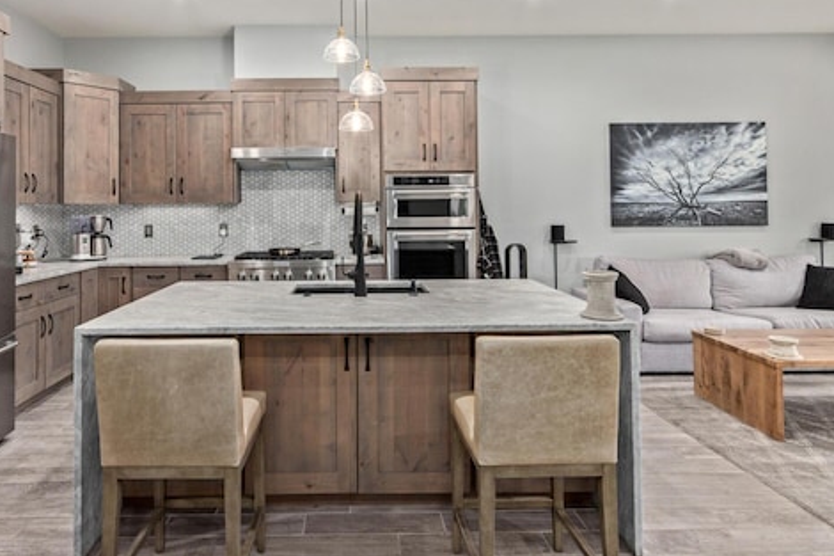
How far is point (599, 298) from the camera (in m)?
2.184
